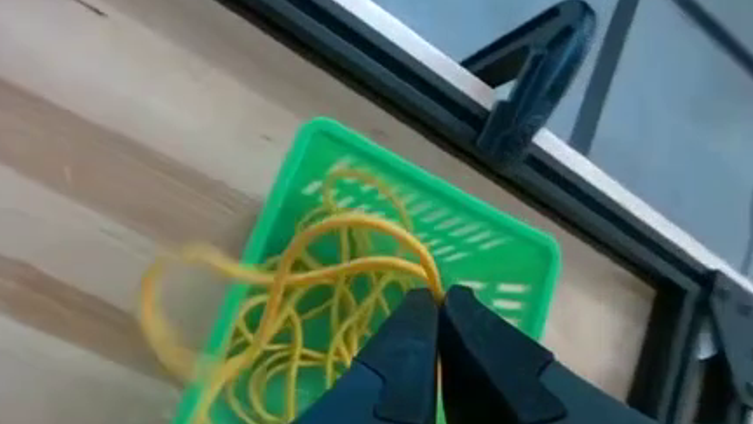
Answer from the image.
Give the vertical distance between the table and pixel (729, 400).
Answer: 15 mm
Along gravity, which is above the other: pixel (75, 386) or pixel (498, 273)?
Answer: pixel (498, 273)
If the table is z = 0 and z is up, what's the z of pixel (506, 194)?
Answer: 0 mm
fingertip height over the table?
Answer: 131 mm
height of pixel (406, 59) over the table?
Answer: 16 mm
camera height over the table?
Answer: 226 mm
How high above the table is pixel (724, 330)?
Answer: 20 mm
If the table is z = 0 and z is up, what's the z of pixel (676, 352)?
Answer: 15 mm
